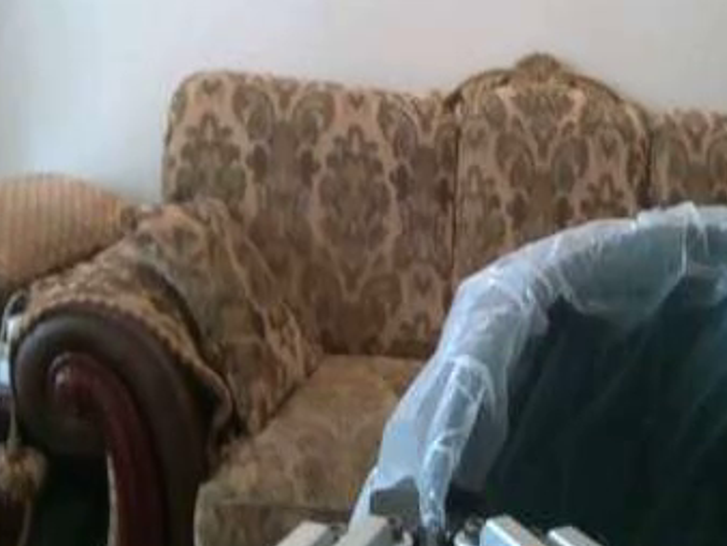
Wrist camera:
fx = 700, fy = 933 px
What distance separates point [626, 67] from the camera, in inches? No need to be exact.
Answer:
Around 85 in
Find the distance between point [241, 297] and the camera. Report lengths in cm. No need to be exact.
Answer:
Around 145 cm
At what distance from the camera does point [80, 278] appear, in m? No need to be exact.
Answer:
Around 1.33 m
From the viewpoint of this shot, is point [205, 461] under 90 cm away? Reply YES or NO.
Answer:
NO
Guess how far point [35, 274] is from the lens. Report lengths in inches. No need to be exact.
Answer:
Around 63 in
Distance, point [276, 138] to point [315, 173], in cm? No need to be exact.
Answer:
Around 12 cm
